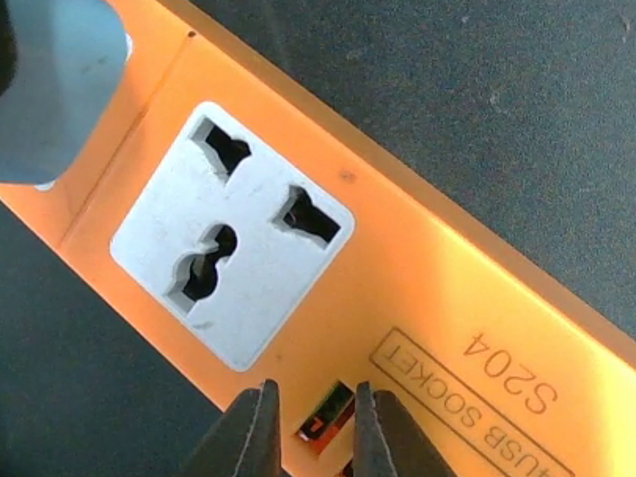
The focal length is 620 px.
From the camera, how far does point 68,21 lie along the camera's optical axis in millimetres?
89

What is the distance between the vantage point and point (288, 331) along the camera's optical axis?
99 mm

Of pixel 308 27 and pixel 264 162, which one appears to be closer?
pixel 264 162

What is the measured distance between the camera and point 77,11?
0.092 m

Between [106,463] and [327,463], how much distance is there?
0.082 meters

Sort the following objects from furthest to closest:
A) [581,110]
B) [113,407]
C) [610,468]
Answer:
[113,407], [581,110], [610,468]

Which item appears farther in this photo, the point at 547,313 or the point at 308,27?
the point at 308,27

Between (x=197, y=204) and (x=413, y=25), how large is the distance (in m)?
0.055

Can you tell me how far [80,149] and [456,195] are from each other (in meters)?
0.070

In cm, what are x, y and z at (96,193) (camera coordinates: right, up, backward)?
(-3.9, 0.8, -10.7)

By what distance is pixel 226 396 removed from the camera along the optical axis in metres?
0.104

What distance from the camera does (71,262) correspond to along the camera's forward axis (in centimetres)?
11.1

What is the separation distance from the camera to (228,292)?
10.2 centimetres

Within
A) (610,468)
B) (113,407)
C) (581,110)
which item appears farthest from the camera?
(113,407)

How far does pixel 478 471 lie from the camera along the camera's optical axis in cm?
9.2

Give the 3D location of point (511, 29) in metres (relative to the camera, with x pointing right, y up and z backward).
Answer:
(0.036, 0.039, -0.113)

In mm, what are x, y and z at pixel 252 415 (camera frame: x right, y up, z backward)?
(-9, -24, -84)

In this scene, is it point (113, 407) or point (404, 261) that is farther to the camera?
point (113, 407)

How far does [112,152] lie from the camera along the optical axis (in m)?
0.106

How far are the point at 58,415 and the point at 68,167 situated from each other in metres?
0.080

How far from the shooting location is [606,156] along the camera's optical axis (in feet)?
0.363

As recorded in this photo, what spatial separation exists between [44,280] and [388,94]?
9.8 centimetres
